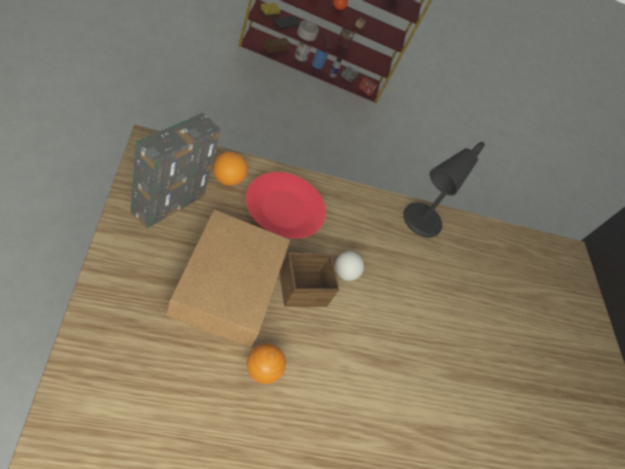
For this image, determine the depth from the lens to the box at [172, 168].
1013 mm

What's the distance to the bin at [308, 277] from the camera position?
1173 mm

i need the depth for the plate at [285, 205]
1269 mm

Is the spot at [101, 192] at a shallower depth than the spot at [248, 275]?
no

